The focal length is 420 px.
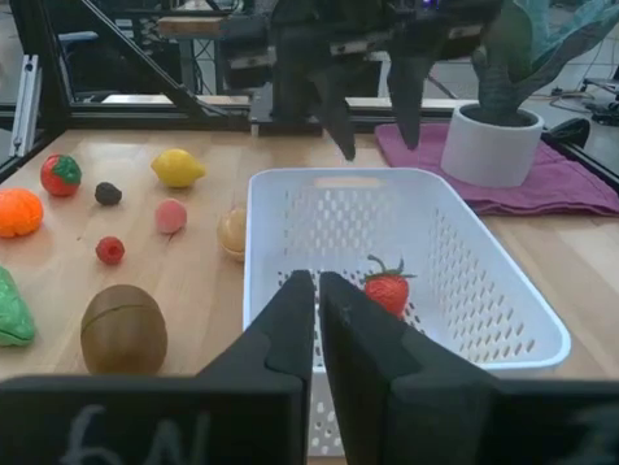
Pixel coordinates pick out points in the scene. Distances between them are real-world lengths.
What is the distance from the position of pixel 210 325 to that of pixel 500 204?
336 millimetres

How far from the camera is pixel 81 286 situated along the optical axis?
1.105 feet

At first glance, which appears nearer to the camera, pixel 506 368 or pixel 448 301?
pixel 506 368

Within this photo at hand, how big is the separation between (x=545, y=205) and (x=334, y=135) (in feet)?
0.978

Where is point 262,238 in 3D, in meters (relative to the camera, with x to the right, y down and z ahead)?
(-0.039, 0.005, 0.345)

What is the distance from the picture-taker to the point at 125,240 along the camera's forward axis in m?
0.394

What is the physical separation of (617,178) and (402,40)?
14.98 inches

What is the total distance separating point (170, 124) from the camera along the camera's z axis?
0.643m

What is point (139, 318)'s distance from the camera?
0.829 feet

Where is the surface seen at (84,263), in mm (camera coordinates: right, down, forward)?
(-203, 27, 363)

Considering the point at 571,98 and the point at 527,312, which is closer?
the point at 527,312

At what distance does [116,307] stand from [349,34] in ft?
0.767

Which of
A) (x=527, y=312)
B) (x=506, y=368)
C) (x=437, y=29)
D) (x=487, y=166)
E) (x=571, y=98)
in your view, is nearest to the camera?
(x=506, y=368)

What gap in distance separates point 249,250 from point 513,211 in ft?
1.127

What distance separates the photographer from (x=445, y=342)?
12.32 inches

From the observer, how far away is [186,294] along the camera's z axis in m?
0.339

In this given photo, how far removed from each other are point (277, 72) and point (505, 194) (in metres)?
0.329

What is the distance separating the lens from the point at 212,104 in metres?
0.673

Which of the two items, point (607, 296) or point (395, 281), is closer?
point (395, 281)

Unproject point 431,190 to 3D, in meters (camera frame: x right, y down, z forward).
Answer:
(0.096, -0.034, 0.346)

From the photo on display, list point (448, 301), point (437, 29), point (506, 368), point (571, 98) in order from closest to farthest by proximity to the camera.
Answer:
point (506, 368), point (437, 29), point (448, 301), point (571, 98)

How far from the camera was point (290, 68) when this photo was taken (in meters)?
0.286

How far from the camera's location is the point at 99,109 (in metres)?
0.648
